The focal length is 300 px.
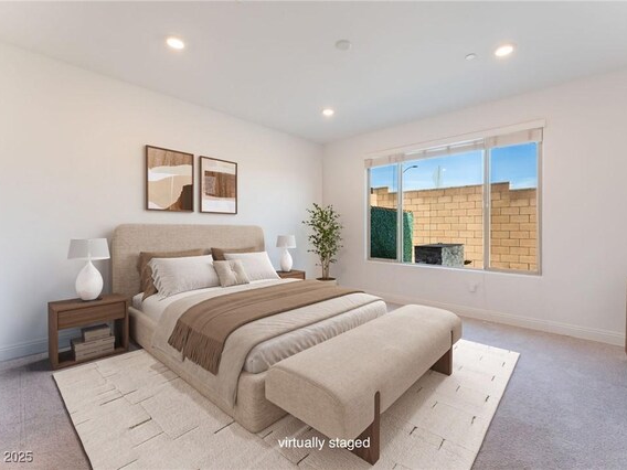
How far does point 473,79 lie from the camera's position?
3123mm

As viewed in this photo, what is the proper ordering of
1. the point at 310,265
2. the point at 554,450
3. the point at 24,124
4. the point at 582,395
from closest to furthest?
the point at 554,450 < the point at 582,395 < the point at 24,124 < the point at 310,265

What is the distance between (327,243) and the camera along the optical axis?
5.04 meters

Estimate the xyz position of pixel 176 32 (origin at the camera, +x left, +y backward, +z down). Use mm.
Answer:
(1111, -2455, -1645)

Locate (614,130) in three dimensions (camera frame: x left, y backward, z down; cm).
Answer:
(-303, -288, -105)

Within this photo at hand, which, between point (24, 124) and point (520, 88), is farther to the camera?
point (520, 88)

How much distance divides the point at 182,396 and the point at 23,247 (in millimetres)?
2100

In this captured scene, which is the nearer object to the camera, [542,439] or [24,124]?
[542,439]

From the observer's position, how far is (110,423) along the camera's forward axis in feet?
5.87

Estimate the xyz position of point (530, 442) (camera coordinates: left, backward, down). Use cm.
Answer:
(-119, -158, 114)

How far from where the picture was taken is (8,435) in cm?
172

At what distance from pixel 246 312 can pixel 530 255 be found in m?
3.38

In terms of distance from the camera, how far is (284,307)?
2333 mm

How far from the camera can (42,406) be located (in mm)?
1986

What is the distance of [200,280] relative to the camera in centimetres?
313

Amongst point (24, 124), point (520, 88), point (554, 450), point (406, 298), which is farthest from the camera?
point (406, 298)

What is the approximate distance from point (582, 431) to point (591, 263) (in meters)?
2.11

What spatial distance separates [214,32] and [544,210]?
3821mm

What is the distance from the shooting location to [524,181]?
354 cm

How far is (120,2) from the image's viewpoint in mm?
2153

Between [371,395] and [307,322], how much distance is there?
80 centimetres

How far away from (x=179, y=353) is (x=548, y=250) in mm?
3884

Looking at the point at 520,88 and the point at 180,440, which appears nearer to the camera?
the point at 180,440
